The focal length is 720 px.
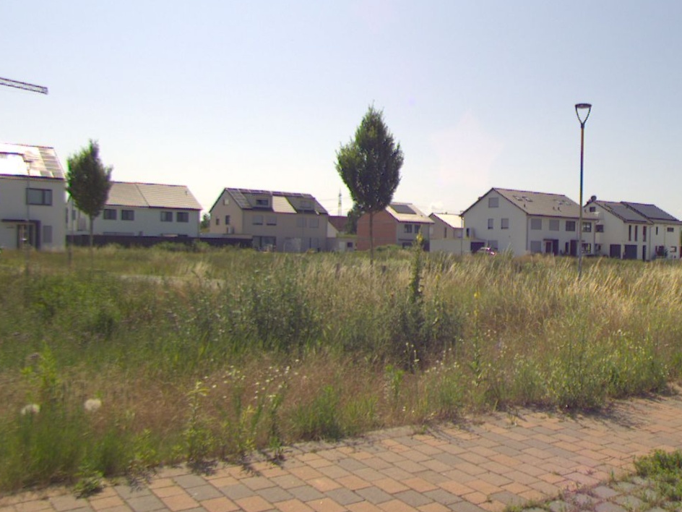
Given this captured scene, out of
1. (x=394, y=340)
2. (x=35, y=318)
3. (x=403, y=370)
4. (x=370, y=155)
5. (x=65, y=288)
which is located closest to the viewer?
(x=403, y=370)

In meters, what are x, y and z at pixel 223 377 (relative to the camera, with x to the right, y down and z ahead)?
(-0.97, 1.01, 6.44)

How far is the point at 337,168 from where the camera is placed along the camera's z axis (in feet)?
80.5

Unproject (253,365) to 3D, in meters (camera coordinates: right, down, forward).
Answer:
(-0.75, 0.95, 6.66)

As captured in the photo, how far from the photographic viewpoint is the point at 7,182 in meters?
61.6

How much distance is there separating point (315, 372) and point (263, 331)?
5.11 ft

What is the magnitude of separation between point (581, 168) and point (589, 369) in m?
14.7

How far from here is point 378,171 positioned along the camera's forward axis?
77.7 ft

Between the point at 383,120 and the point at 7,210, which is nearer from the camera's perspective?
the point at 383,120

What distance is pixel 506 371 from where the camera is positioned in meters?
6.95

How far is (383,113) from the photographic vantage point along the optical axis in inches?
962

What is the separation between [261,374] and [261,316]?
1.58 metres

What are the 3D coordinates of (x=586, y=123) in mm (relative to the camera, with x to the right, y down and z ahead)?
(7173, -3757, 20147)

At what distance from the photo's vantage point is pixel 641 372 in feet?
23.1

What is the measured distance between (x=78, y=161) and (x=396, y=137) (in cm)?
1752

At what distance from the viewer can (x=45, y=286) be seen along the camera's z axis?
19.1 m

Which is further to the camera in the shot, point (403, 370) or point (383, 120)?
point (383, 120)

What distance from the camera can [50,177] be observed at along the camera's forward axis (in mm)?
63161

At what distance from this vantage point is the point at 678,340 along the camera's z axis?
8.86m

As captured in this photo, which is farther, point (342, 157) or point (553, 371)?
point (342, 157)

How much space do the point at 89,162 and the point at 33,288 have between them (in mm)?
18196

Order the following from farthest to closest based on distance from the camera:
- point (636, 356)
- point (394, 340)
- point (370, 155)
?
point (370, 155) > point (394, 340) > point (636, 356)

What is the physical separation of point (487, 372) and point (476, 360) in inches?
39.3
